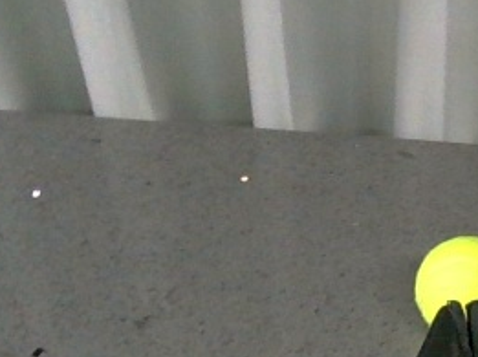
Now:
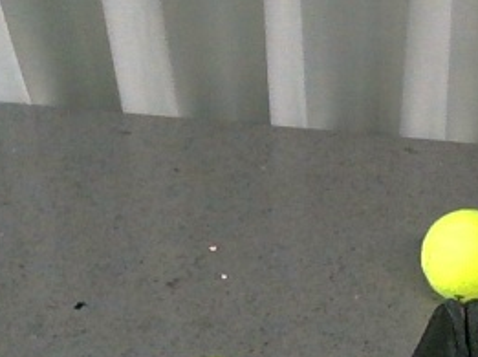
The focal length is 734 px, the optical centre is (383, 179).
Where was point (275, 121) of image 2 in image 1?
[258, 123]
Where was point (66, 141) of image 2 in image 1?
[32, 152]
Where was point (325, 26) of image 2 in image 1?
[308, 21]
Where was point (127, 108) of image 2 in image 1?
[98, 111]
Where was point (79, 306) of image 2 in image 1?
[38, 353]
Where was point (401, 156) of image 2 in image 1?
[395, 161]
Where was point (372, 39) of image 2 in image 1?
[361, 33]
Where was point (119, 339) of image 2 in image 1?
out of view
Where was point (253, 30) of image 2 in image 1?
[231, 25]
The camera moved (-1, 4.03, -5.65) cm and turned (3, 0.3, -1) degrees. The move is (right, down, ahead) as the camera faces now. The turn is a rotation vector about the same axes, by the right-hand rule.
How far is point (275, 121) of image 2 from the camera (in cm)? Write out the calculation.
In image 1: (258, 123)
Lens distortion: small
Corrected for the turn = (258, 123) rotated by (-3, -0.3, 1) degrees = (255, 159)
Shift in y = 159 − 121 = 38 px
Pixels from centre = 159 − 179 = -20 px
Depth = (focal length × move down − pixels from centre × move ahead) / shift = (734 × 4.03 − (-20) × (-5.65)) / 38 = (2958.02 − 113) / 38 = 2845.02 / 38 = 74.9 cm
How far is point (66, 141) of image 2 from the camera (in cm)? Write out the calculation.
In image 1: (32, 152)
Lens distortion: small
Corrected for the turn = (32, 152) rotated by (-3, -0.3, 1) degrees = (28, 184)
Shift in y = 184 − 141 = 43 px
Pixels from centre = 184 − 179 = 5 px
Depth = (focal length × move down − pixels from centre × move ahead) / shift = (734 × 4.03 − 5 × (-5.65)) / 43 = (2958.02 − (-28.25)) / 43 = 2986.27 / 43 = 69.4 cm
